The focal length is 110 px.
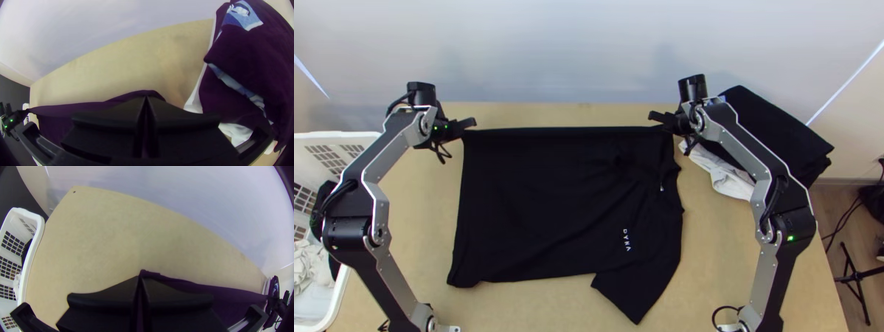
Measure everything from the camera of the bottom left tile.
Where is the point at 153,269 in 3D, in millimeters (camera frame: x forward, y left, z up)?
(180, -24, -32)

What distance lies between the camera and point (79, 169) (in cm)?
27.8

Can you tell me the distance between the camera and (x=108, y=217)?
0.199m

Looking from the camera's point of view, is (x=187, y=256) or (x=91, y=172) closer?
(x=187, y=256)

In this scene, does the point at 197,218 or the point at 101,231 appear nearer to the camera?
the point at 101,231

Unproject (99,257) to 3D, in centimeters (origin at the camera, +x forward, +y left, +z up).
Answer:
(17.2, 6.9, -1.0)

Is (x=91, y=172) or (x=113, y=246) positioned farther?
(x=91, y=172)

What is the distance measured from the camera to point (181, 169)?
215mm

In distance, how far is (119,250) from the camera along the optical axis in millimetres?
181

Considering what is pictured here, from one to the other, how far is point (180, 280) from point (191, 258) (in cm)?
5.4

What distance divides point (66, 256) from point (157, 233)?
0.596ft

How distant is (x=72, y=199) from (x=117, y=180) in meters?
0.188

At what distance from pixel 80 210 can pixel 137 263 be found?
0.170 meters

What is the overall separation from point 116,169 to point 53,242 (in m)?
0.292

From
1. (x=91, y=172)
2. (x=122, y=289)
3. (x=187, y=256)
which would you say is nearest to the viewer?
(x=122, y=289)

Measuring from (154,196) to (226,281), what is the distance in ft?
1.149

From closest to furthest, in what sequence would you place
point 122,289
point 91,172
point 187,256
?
point 122,289, point 187,256, point 91,172

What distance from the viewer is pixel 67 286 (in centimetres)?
14.6

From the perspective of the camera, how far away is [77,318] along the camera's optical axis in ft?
0.106

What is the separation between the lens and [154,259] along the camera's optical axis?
18.6cm

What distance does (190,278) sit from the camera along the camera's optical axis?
0.607 ft

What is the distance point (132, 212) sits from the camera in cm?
21.1

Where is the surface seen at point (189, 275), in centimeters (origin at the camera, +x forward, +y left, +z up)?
(18.6, -9.7, -4.8)
